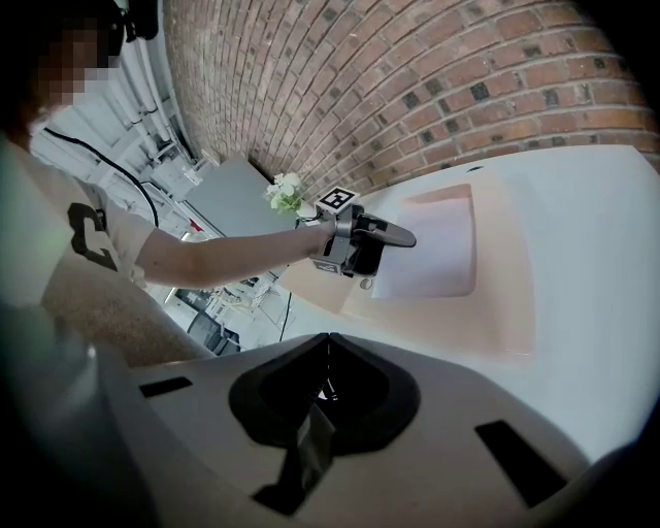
(1) Guess how far the surface at (242, 138) is from the lens. I need it in mm.
Solution: 840
(2) Which lies at the greater depth: the surface at (215, 219) or the surface at (350, 230)?
Solution: surface at (215, 219)
(3) depth from camera for the surface at (463, 301)
I need it in mm.
Solution: 125
(4) Please report the distance between the lens and the surface at (209, 141). I need it in mm.
Solution: 1096
(5) If I'm looking through this camera, how far away is the surface at (447, 147) in mm?
Solution: 337
(6) depth of the surface at (458, 335)
I need it in mm.
Solution: 113
